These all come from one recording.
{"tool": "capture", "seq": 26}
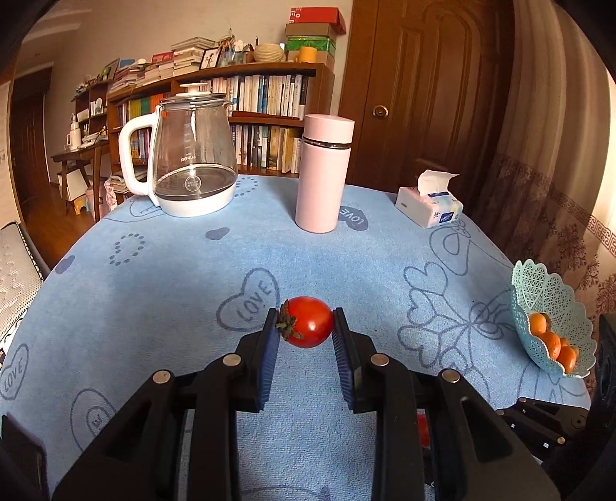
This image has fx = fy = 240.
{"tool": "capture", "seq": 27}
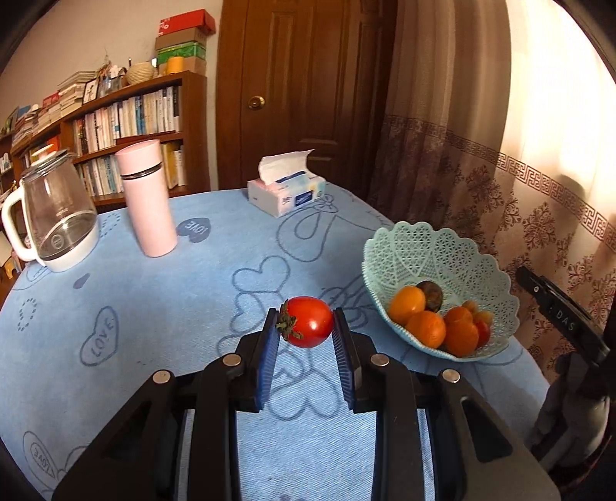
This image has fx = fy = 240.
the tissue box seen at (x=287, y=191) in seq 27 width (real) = 13.0 cm.
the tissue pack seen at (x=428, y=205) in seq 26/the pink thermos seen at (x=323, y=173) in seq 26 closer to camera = The pink thermos.
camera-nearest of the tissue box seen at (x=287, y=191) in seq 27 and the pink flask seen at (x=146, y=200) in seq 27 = The pink flask.
